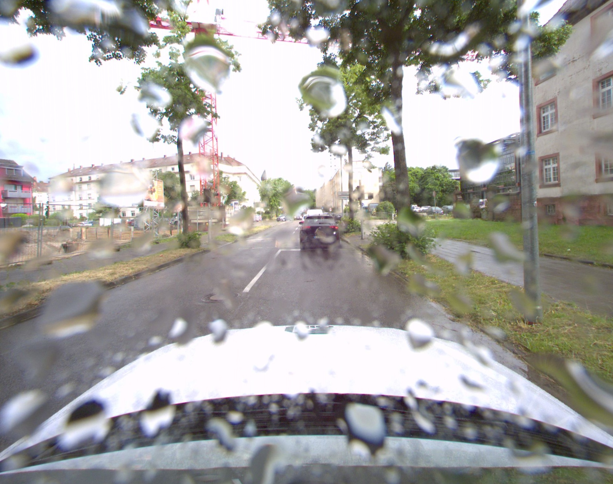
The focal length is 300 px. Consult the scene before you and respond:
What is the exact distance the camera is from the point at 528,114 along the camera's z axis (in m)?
3.68

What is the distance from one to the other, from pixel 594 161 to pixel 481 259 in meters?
13.6

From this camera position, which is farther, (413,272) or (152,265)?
(152,265)

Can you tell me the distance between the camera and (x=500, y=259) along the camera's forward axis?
313 inches

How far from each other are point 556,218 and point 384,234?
607 inches

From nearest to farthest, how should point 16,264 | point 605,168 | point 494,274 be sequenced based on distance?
point 494,274 < point 605,168 < point 16,264

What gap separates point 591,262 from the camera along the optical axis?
22.2 feet

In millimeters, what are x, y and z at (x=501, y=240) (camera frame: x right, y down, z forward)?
(6928, -80, 10640)

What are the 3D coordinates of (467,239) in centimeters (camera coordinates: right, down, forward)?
(665, -14, 1236)

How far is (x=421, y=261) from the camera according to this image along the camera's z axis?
321 inches

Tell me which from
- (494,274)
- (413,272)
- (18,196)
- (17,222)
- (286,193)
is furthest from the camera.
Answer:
(286,193)

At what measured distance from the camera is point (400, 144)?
9.06 metres

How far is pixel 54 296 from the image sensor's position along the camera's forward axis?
19.0 ft

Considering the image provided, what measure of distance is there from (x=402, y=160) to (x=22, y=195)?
7107cm

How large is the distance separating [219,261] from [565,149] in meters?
20.2

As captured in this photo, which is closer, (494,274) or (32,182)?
(494,274)

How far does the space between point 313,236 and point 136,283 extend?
660 cm

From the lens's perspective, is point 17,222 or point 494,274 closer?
point 494,274

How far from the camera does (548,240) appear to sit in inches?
393

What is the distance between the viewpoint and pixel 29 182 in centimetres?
5555

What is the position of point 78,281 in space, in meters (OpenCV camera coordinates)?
(-5.24, 0.88, 6.92)

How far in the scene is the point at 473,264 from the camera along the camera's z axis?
7254 millimetres

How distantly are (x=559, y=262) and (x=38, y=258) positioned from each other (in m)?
14.9
